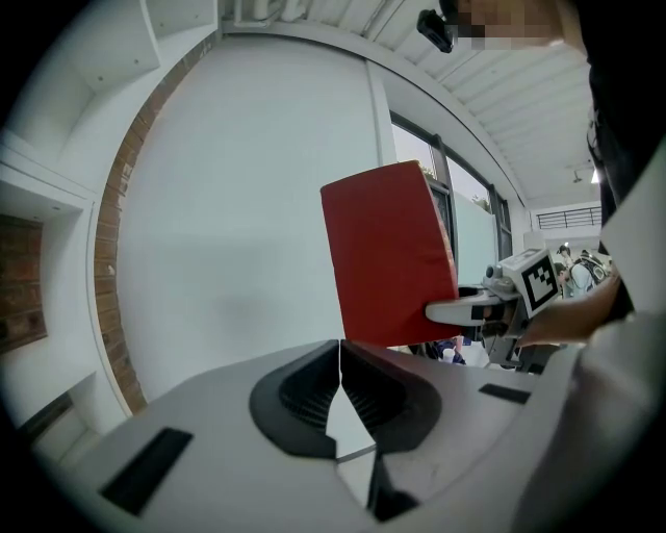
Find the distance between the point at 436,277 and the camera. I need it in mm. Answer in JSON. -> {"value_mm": 199}
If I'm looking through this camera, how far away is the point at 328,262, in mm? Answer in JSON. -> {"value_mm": 567}
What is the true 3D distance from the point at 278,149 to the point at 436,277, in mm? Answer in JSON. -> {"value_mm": 649}
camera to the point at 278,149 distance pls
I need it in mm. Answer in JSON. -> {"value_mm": 495}
